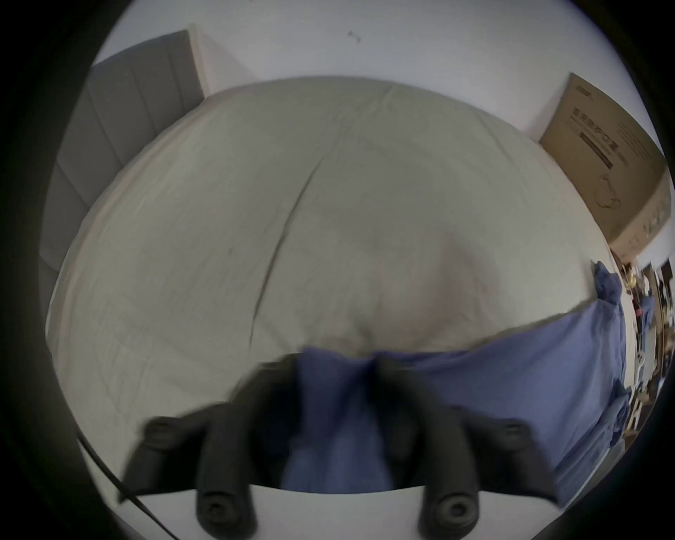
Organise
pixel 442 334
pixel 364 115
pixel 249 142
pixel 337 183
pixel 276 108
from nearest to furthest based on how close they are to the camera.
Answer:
pixel 442 334, pixel 337 183, pixel 249 142, pixel 364 115, pixel 276 108

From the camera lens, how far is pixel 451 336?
0.111 m

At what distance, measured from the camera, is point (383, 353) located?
0.354 feet

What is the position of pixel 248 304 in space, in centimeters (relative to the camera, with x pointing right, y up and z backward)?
(-5.7, -2.2, -11.8)

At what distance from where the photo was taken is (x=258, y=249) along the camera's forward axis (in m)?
0.137

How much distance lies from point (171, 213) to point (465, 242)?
0.286 metres

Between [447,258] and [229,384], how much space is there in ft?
0.563

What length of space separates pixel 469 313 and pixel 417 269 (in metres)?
0.050

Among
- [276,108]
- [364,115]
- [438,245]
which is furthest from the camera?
[276,108]

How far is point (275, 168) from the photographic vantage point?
0.589ft

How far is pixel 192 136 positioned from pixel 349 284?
0.403 metres

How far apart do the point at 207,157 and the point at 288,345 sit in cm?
26.0

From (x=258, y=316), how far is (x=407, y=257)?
0.108m

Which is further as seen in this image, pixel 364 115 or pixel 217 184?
pixel 364 115

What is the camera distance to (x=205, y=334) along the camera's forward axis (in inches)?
4.25

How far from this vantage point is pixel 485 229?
0.153m

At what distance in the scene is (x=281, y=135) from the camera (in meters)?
0.216

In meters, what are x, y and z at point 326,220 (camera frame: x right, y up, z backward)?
(-0.009, 0.038, -0.149)

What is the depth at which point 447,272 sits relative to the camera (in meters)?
0.132

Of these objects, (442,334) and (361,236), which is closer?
(442,334)

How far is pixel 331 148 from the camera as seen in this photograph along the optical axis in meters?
0.197

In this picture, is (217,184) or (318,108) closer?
(217,184)

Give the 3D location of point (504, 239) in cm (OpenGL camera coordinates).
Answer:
(16.3, 3.1, -15.0)
